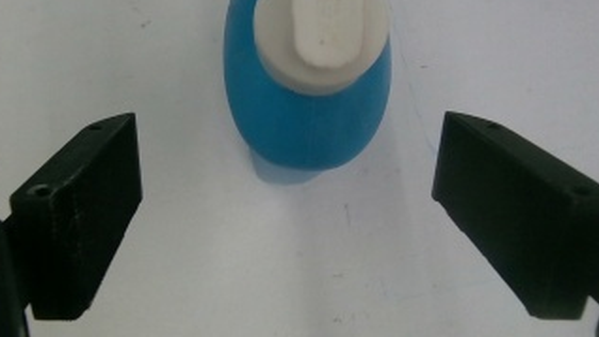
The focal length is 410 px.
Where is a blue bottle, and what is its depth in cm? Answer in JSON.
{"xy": [307, 87], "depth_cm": 9.9}
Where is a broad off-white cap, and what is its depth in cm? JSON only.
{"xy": [321, 16], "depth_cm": 9.0}
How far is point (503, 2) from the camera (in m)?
0.292
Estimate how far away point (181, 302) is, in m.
0.262
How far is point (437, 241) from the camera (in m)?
0.265
